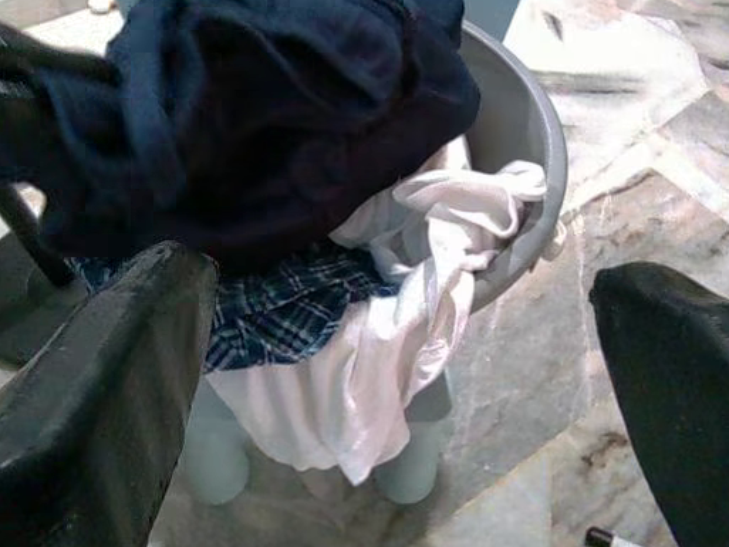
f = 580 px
1. what depth is pixel (230, 181) at
a) 273 mm b) 1205 mm c) 574 mm d) 2530 mm
a)
2. which is deeper pixel (22, 318) or pixel (355, 135)
a) pixel (22, 318) b) pixel (355, 135)
a)
3. What's the depth to pixel (630, 385)?
a) 92 mm b) 54 mm
a)
4. By what amount is pixel (489, 189) deeper than pixel (327, 108)?
a) 55 mm b) 34 mm c) 21 mm
a)
5. need distance pixel (630, 385) to pixel (327, 108)
a) 308 mm b) 688 mm c) 460 mm d) 206 mm
d)
6. I'd like the distance from the camera to pixel (267, 266).
a) 291 mm b) 99 mm c) 58 mm d) 170 mm
a)
